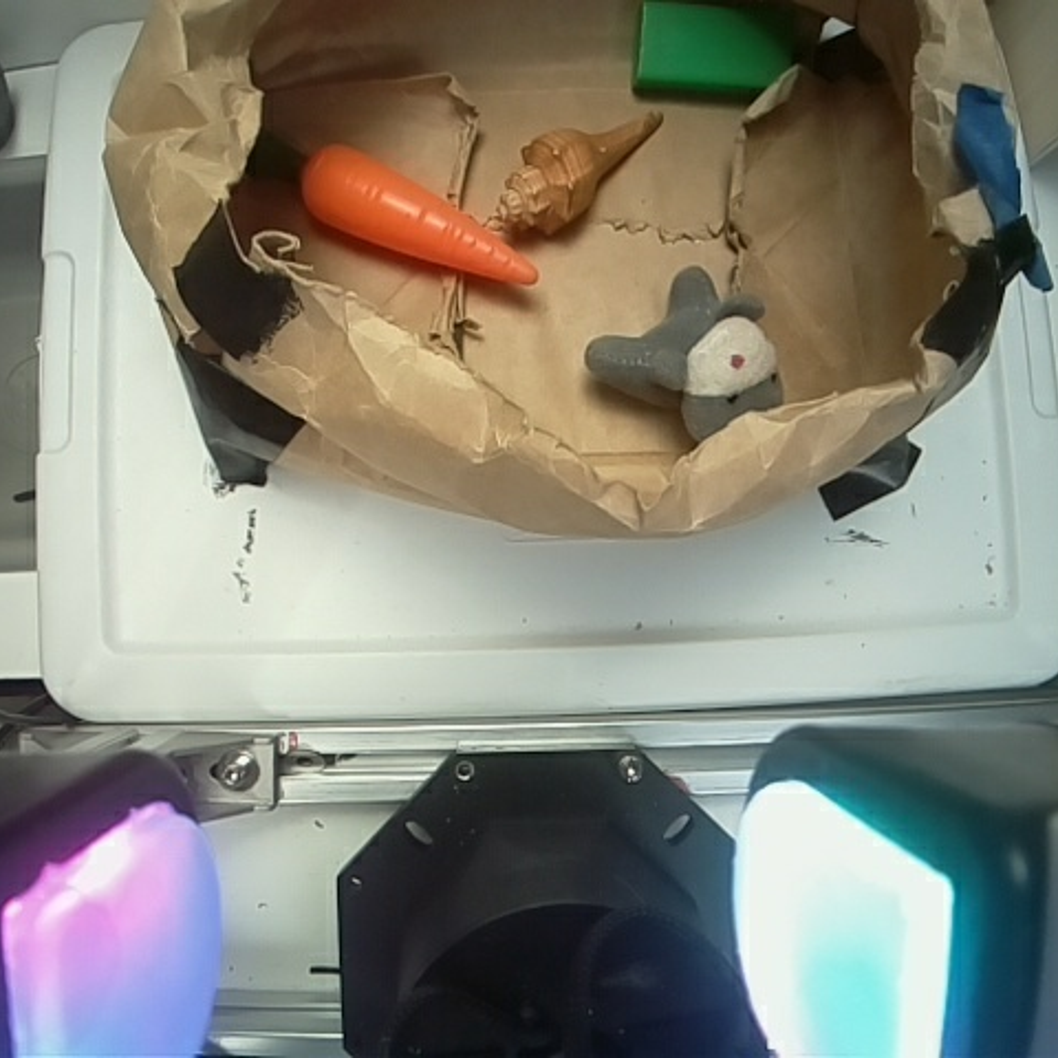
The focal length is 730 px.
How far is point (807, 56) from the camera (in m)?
0.275
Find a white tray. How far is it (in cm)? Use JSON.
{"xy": [552, 598], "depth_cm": 27.6}
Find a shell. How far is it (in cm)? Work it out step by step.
Pixel: (567, 168)
Edge pixels: (538, 137), (596, 188)
Span in the image = sqrt((596 - 538)^2 + (188 - 137)^2) = 77 px
Actual span ≈ 2.8 cm
Distance = focal length * actual span / span in the image = 730 * 2.8 / 77 = 26.5 cm
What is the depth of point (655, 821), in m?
0.257
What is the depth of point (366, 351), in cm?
16.3
